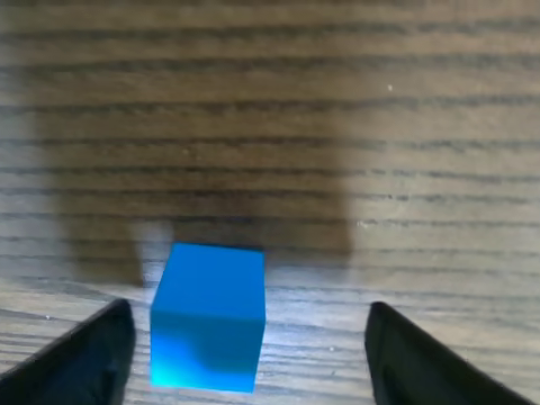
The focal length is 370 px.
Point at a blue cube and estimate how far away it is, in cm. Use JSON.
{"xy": [209, 302], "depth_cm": 8.5}
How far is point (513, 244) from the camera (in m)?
0.110
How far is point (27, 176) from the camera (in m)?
0.100
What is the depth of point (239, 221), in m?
0.104
